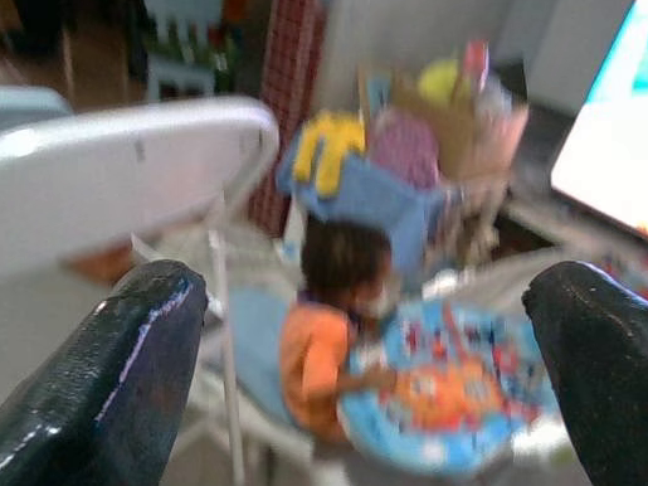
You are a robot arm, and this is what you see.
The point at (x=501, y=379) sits 82 cm from the camera.
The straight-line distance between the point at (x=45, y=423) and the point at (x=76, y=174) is 37 cm.
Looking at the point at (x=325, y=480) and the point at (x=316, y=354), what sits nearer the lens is the point at (x=316, y=354).
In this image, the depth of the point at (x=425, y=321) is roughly 89 cm.
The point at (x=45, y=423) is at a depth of 6 cm.
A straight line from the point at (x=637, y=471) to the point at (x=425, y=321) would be 84 cm long.
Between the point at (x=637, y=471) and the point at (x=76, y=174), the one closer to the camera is the point at (x=637, y=471).
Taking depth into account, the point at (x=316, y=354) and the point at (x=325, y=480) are 30 cm apart.
